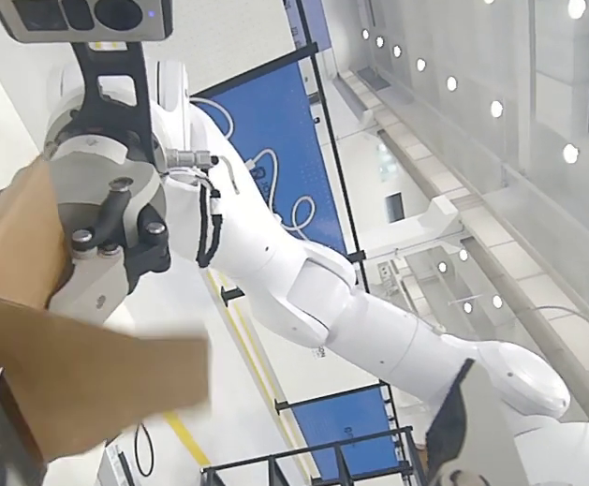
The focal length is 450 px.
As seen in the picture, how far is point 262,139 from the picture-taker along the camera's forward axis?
3021mm

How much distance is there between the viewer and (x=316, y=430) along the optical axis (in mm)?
3850

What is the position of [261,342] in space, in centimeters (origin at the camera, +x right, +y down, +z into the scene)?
(-27.4, 84.9, 384.3)

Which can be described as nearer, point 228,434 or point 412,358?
point 412,358

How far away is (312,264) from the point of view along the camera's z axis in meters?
0.534

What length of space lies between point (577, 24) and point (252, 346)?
4031mm

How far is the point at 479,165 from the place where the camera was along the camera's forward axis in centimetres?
624.7

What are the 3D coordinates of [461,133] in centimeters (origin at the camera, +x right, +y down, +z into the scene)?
(213.5, -137.9, 652.7)

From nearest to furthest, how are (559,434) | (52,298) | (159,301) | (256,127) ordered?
(52,298) < (559,434) < (159,301) < (256,127)

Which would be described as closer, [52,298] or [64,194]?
[52,298]

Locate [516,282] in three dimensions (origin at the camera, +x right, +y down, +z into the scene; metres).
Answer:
(2.506, 0.459, 5.444)

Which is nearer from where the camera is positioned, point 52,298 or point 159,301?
point 52,298

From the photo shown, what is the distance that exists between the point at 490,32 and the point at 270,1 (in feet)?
12.446

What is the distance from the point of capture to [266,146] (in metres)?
3.039

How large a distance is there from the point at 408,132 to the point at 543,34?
2.297 meters

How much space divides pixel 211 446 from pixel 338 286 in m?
2.150

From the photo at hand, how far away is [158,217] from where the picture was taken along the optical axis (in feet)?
0.671

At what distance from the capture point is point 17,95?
167.0 cm

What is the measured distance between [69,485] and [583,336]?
17.976 ft

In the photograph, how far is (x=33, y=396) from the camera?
10.7 cm

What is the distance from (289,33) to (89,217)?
2.775m

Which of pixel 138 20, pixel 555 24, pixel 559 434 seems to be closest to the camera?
pixel 138 20

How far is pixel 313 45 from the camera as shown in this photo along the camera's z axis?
9.037 ft
